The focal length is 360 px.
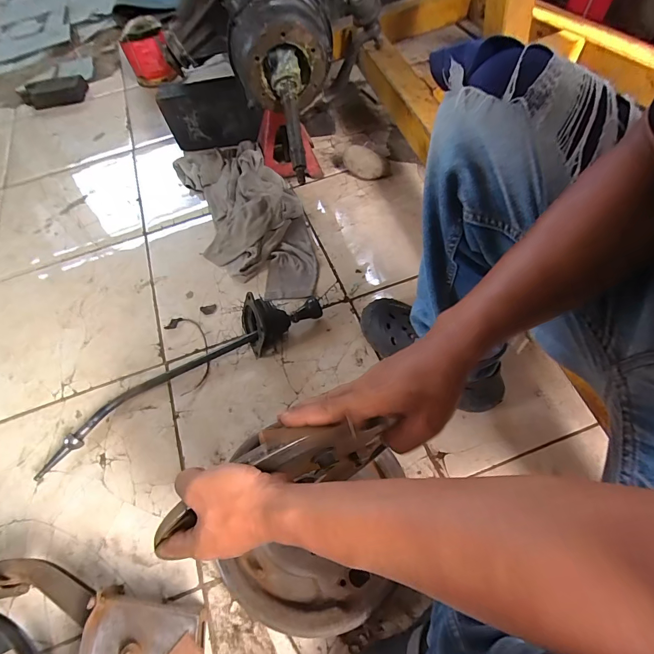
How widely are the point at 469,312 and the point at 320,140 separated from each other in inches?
36.83

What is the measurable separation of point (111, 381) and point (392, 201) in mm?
754

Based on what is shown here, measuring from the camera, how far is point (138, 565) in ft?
1.700

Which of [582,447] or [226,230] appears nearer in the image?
[582,447]

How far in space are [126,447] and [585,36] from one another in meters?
1.254

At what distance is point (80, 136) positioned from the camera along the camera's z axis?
3.642 feet

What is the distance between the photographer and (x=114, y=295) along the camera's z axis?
31.48 inches

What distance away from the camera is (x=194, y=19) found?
0.825 m

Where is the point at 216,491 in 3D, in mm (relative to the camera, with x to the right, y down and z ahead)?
(-83, 123, 258)

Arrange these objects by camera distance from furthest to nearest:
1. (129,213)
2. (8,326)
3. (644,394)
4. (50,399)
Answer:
(129,213) → (8,326) → (50,399) → (644,394)

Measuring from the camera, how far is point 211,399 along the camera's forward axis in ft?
2.179

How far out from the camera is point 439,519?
206mm

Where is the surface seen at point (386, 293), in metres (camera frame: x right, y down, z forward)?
(0.126, -0.070, 0.780)

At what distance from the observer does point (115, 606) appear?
431 millimetres

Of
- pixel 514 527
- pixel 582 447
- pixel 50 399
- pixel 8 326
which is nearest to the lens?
pixel 514 527

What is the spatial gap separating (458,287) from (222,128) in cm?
87.3

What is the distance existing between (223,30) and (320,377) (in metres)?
0.836

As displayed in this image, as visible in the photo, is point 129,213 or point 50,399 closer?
point 50,399

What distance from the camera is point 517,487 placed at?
209 millimetres

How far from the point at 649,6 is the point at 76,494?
5.300 feet

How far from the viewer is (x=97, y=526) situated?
54.9cm

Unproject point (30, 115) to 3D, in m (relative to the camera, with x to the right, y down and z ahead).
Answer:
(-0.951, -0.672, 1.149)

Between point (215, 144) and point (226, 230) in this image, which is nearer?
point (226, 230)
